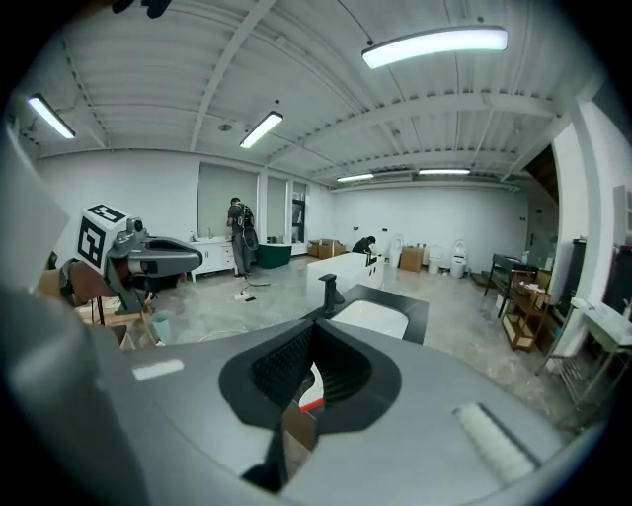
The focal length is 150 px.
The difference in camera distance, pixel (x=212, y=229) minus pixel (x=424, y=147), is 0.82 m.
Pixel (x=394, y=191) appears at a camera distance of 4.55 m.
Between pixel (x=322, y=161) and pixel (x=223, y=143), the object deeper in the scene is pixel (x=322, y=161).
